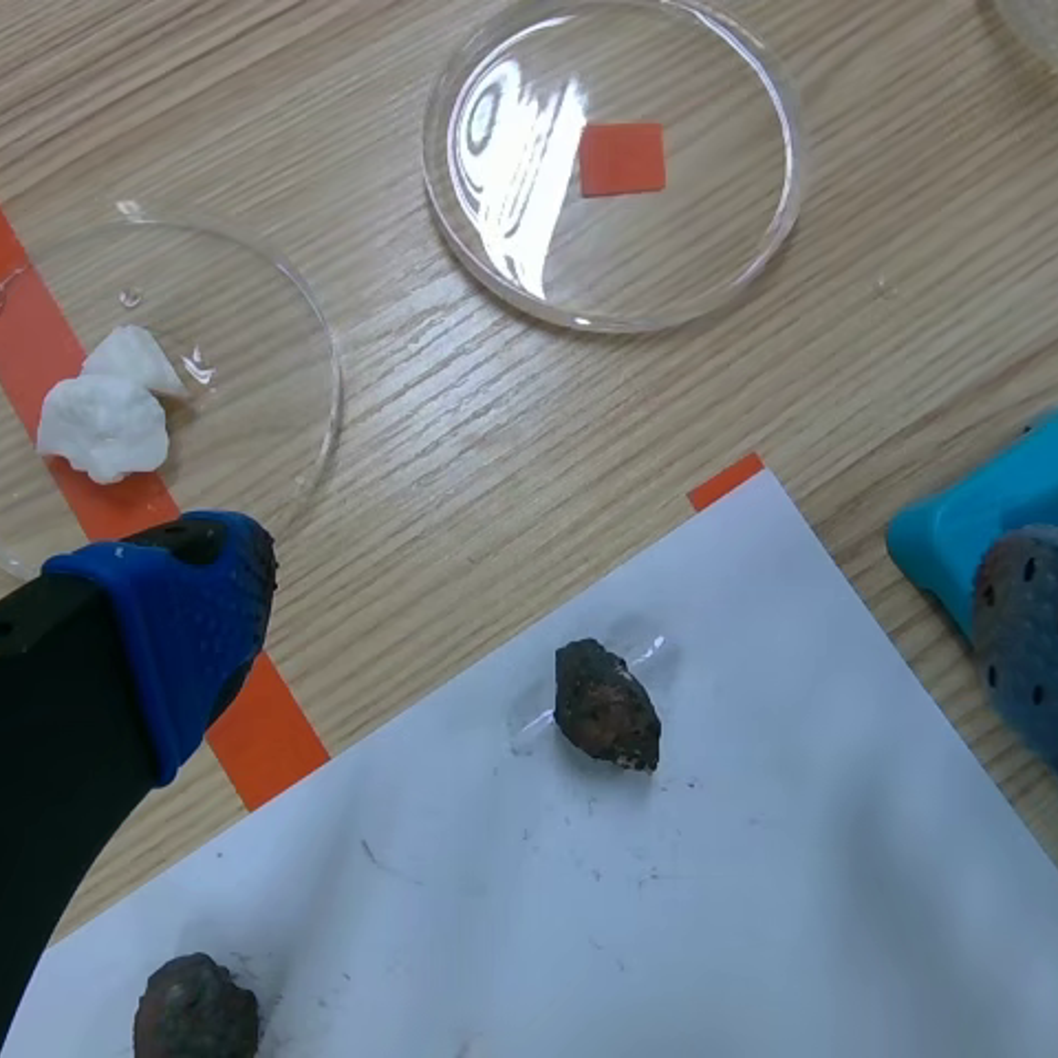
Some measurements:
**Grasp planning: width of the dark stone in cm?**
1.9

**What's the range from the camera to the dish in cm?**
20.2

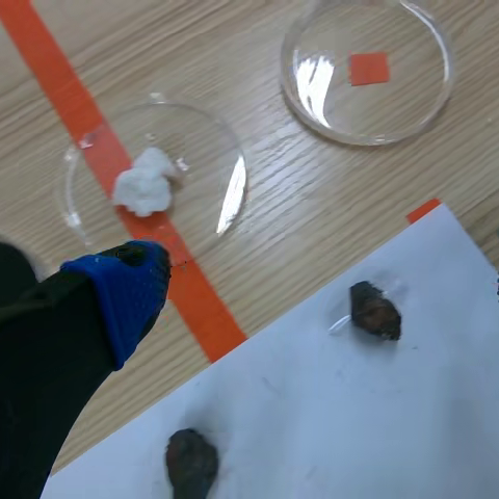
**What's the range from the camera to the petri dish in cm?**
22.3

